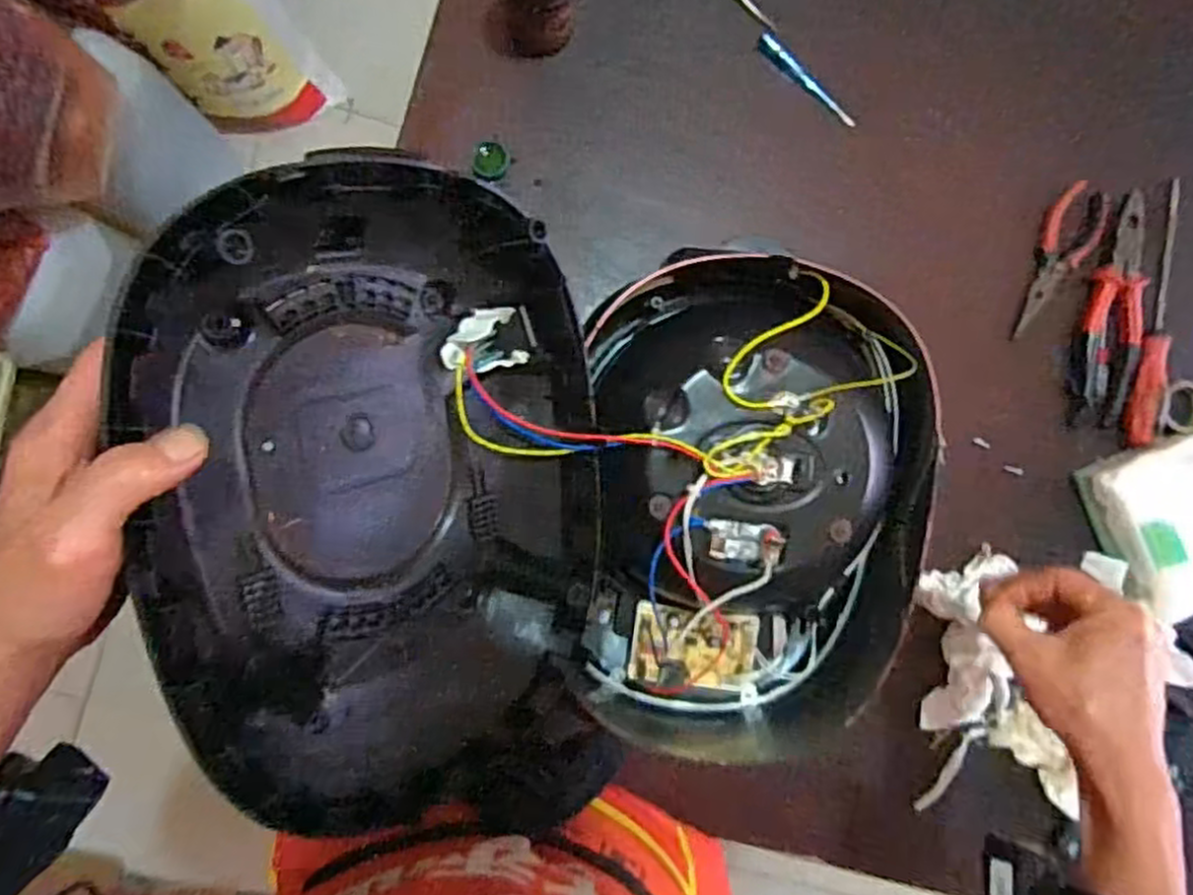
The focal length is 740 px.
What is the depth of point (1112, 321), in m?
0.664
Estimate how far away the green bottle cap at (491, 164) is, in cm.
65.1
